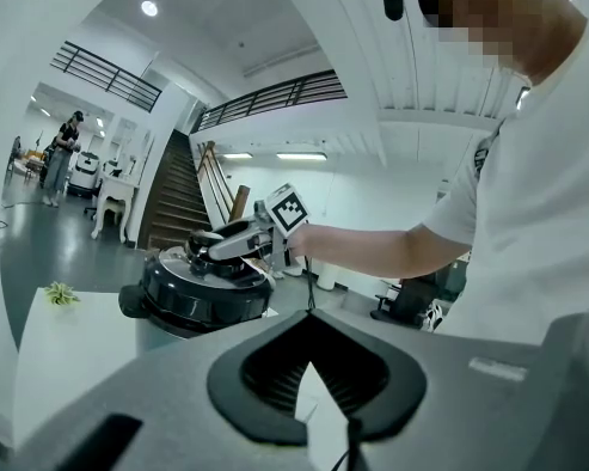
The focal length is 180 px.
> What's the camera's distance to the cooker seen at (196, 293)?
0.8 ft.
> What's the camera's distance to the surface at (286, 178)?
13.6 ft.
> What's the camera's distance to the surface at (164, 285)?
0.7 ft.
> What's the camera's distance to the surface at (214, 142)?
13.3 ft.
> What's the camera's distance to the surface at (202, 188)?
12.4 ft.
